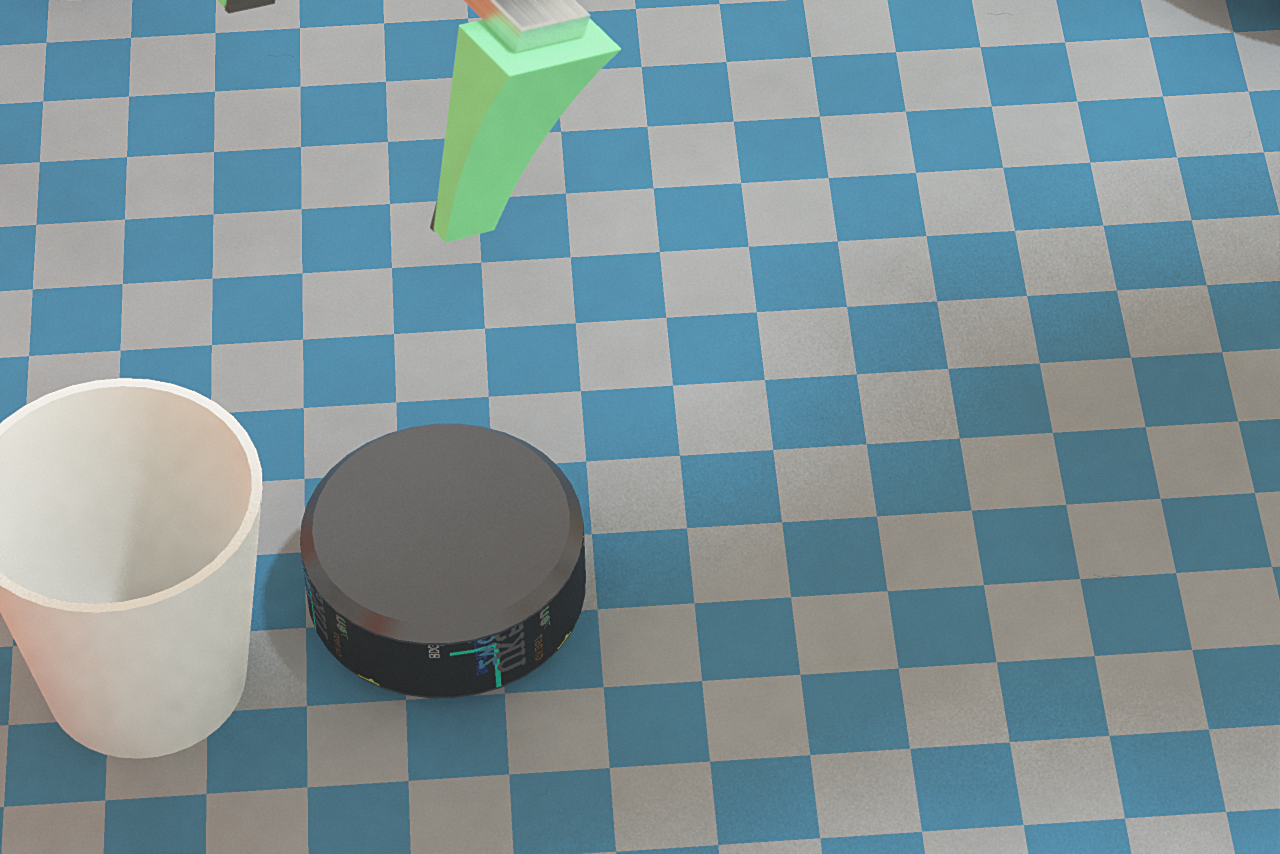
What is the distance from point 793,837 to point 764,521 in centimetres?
11.8

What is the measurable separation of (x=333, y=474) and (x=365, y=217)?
0.146 m

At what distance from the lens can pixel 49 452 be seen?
106.4cm

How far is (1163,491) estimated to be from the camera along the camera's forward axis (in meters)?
1.139

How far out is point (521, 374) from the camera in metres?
1.175

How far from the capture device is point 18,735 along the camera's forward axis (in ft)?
3.557

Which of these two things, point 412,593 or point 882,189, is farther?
point 882,189

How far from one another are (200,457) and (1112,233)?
1.077 feet

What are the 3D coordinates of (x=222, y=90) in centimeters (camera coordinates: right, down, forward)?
(-14.4, -11.6, 126.3)

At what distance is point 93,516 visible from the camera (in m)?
1.087

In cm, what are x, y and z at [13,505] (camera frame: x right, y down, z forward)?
(-18.2, 2.3, 106.0)

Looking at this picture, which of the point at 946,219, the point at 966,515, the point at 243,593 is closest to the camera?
the point at 243,593

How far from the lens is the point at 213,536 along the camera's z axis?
1.084 meters

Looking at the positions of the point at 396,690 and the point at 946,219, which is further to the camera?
the point at 946,219

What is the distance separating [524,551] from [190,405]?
0.108 m

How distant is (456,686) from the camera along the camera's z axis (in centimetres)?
108.1

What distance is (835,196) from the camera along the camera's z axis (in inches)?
48.22
